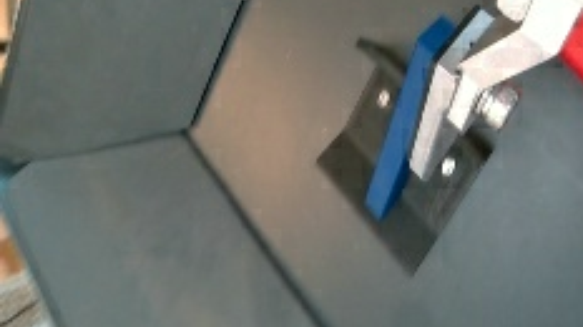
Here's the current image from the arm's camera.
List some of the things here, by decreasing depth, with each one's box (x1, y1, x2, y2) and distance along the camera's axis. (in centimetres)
- black metal bracket: [319, 40, 495, 274], 36.1 cm
- blue rectangular block: [367, 15, 455, 219], 32.8 cm

